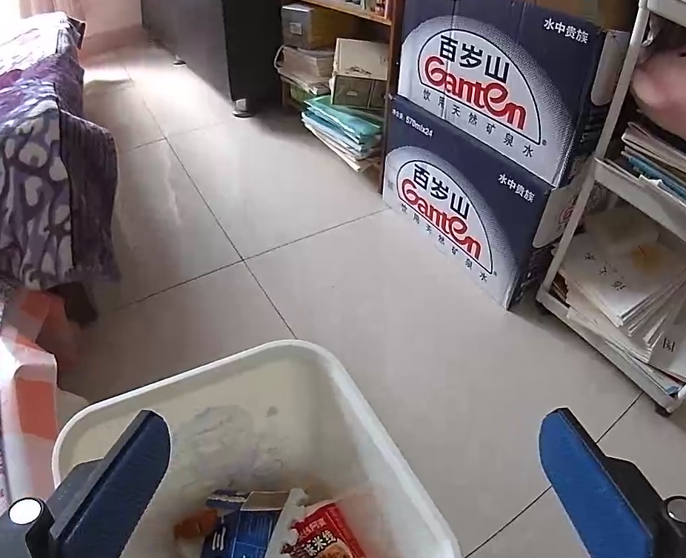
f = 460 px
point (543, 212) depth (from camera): 59 cm
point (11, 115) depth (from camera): 47 cm
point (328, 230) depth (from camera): 86 cm
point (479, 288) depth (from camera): 76 cm
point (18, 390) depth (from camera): 29 cm
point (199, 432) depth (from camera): 35 cm
